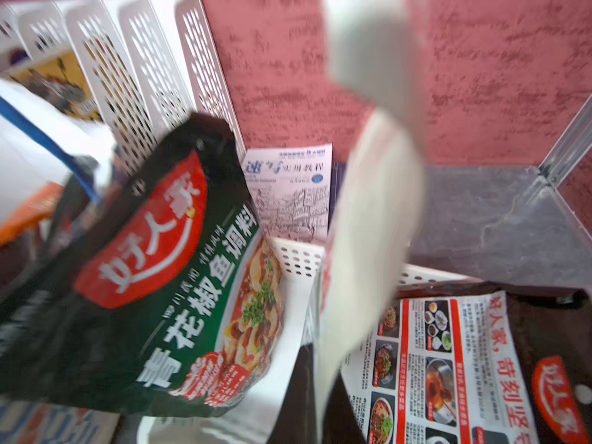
Depth-wise, which is further back, the black-and-green foil packet at pixel column 154, row 288 or point column 278, row 56? Reply in plain English.
Looks like point column 278, row 56.
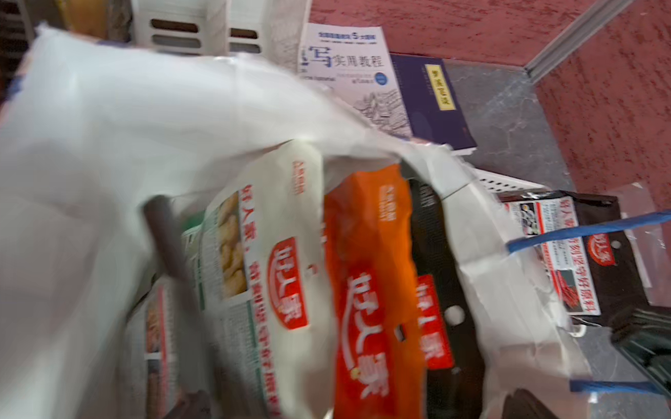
Depth-wise, which is further back, point column 292, row 151 or point column 633, row 98? Reply in plain English.
Looks like point column 633, row 98.
